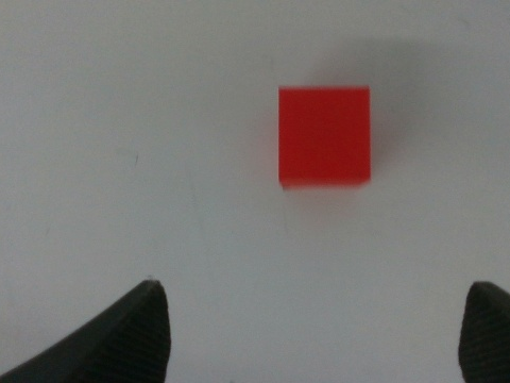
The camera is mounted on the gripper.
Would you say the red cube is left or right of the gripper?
Right.
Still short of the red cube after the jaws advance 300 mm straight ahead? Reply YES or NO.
NO.
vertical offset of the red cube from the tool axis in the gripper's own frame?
Up 24 mm.
